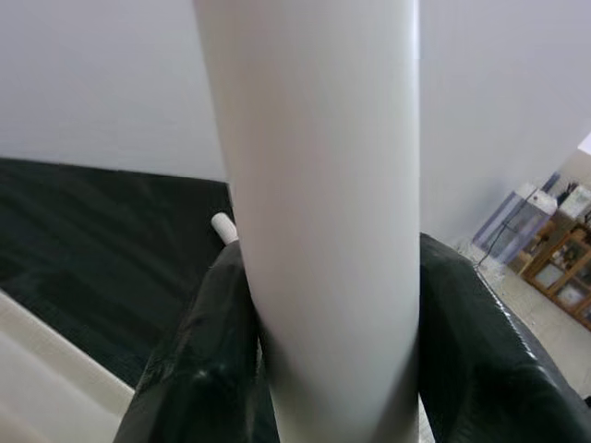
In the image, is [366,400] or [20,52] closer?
[366,400]

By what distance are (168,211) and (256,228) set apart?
468 millimetres

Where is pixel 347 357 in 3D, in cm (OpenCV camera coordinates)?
(0.8, 2.3, 6.2)

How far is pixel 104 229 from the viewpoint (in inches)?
15.99

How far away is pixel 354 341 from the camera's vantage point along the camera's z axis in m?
0.06

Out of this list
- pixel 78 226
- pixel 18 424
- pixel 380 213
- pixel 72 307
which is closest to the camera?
pixel 380 213

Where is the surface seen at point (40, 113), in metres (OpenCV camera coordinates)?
(-0.288, -0.119, 0.409)

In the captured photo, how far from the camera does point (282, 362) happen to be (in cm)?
6.7

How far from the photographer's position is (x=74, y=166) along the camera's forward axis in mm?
471

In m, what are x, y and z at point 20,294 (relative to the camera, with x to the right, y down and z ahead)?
(-0.222, 0.059, 0.293)

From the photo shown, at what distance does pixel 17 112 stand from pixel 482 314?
0.49 metres

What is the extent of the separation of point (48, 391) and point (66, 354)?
26 mm

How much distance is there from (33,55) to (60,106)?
0.06 m

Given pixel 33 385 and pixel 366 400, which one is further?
pixel 33 385

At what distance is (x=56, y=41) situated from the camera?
382 millimetres

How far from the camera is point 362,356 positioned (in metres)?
0.06

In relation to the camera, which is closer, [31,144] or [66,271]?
[66,271]

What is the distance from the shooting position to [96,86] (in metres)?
0.43

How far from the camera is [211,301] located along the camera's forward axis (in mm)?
63

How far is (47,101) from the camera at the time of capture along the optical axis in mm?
407

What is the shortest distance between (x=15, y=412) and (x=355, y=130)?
27.8 cm

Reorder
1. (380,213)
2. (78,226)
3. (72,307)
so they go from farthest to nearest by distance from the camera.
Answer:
(78,226) > (72,307) > (380,213)
